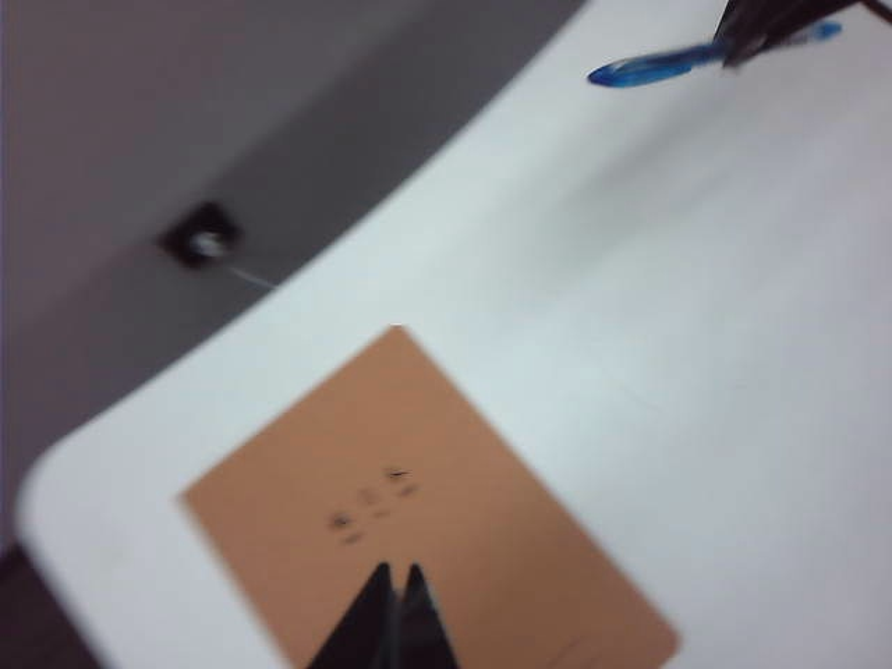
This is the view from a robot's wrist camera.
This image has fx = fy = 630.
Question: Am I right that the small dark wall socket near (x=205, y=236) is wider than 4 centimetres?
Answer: Yes

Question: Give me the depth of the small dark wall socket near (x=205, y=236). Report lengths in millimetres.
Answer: 837 millimetres

